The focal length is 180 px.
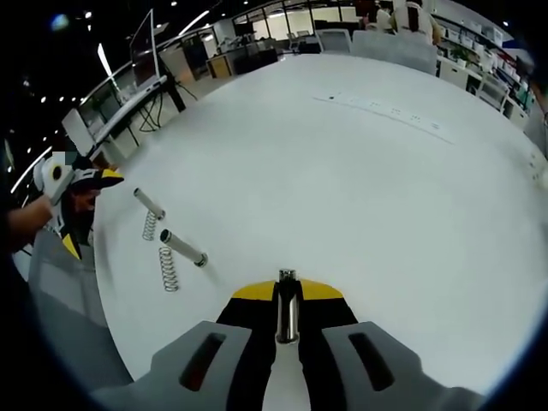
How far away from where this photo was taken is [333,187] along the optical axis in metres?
0.194

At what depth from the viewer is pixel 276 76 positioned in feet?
1.713

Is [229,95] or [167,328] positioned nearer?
[167,328]

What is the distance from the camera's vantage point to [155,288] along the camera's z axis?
158mm

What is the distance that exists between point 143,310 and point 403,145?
0.412 metres

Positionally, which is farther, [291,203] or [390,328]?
[291,203]

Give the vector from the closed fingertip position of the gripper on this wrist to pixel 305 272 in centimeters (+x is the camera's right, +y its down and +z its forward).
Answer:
(1.7, -0.1, 2.1)

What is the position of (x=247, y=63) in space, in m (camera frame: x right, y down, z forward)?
(-0.922, -3.715, 3.801)

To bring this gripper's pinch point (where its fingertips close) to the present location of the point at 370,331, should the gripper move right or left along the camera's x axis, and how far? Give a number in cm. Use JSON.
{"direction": "right", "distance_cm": 3.2}

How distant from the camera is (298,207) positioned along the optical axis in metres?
0.188

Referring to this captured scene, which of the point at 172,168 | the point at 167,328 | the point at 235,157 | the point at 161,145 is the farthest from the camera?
the point at 161,145

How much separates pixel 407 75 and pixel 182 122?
80.2 cm

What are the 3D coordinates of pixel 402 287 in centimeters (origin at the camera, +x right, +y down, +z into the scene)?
(10.3, 7.3, 11.7)

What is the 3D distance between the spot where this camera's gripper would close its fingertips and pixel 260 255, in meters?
0.046

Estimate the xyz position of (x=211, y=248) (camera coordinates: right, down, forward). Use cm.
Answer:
(-7.4, 5.0, 17.8)

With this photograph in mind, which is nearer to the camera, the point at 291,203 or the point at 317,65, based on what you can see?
the point at 291,203

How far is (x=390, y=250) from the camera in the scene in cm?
13.9

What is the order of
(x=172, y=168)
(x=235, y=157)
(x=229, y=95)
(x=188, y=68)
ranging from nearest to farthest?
(x=235, y=157)
(x=172, y=168)
(x=229, y=95)
(x=188, y=68)

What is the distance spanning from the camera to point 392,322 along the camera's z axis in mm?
102

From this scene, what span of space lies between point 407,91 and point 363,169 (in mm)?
381

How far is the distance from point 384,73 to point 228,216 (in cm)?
68.0

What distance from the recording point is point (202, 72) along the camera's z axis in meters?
4.243

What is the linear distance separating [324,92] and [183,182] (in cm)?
35.2

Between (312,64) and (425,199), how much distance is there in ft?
2.321

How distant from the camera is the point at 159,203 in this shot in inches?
9.58

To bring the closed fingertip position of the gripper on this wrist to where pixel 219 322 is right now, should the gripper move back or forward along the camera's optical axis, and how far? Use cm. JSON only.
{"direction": "back", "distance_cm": 5.9}

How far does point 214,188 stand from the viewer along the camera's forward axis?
23.2 centimetres
